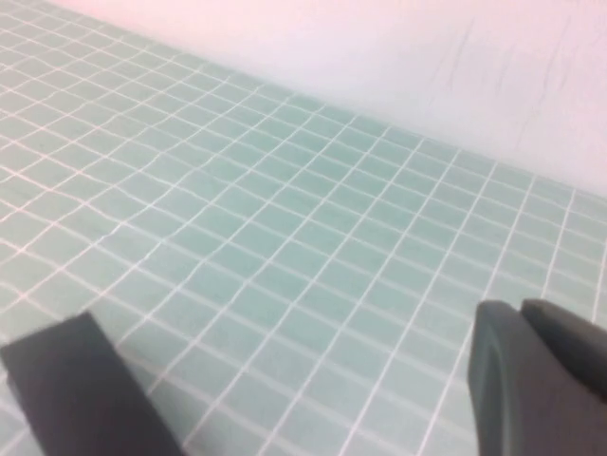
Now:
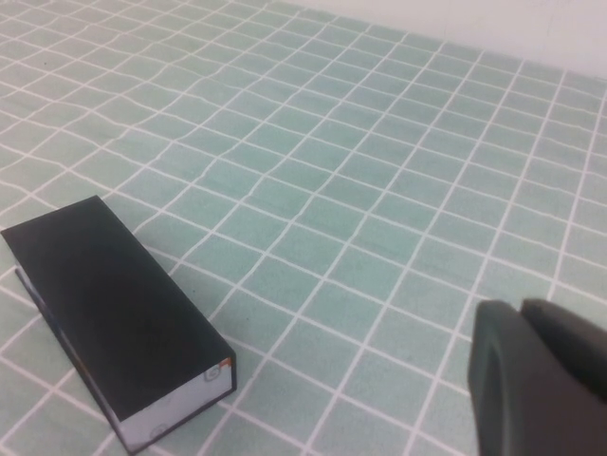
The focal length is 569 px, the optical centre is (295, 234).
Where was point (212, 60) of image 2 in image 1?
[203, 149]
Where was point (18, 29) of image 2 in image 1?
[17, 105]
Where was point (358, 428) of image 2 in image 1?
out of view
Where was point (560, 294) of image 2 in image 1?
hidden
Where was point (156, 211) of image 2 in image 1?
[142, 317]
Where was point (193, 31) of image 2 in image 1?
[186, 115]
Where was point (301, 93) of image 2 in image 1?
[286, 191]
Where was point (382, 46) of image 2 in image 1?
[364, 140]
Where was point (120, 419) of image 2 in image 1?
out of view
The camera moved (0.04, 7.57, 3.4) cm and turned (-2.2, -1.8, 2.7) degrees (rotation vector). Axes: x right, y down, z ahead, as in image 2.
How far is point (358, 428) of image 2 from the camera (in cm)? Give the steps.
In image 1: out of view, so can't triangulate
Depth ~ 31.5 cm
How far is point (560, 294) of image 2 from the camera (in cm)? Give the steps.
In image 1: hidden, so can't triangulate
Depth ~ 39.7 cm
